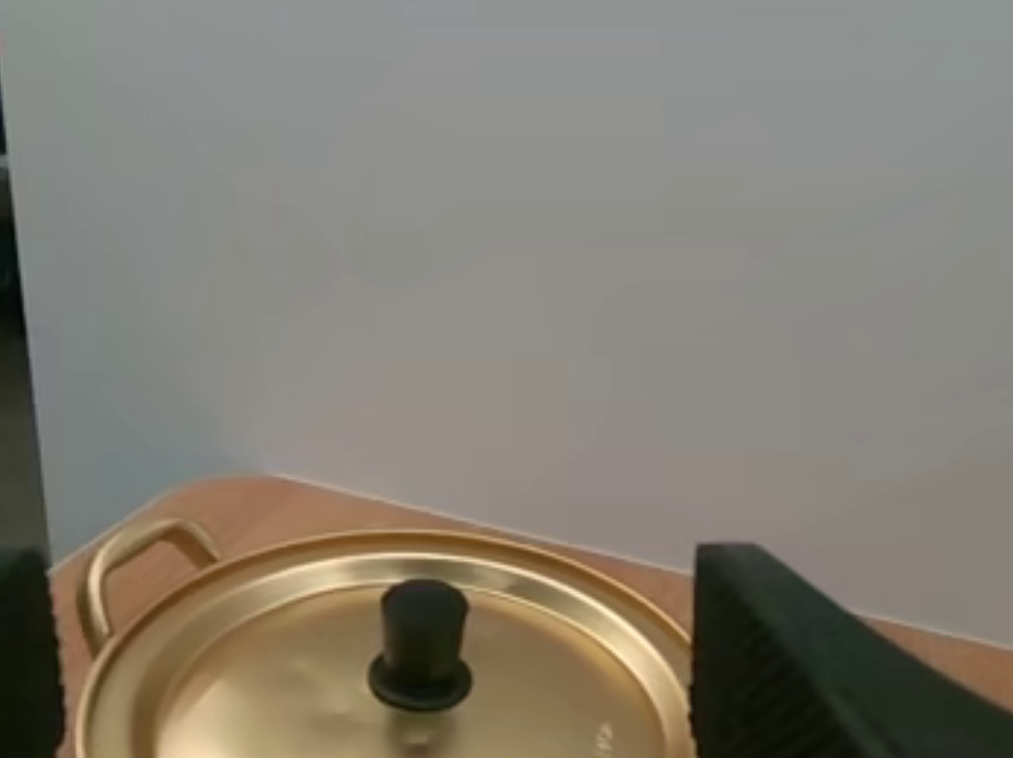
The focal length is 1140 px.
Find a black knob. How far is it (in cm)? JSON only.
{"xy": [420, 674], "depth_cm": 28.5}
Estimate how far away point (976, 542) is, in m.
0.462
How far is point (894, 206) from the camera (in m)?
0.437
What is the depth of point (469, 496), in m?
0.540
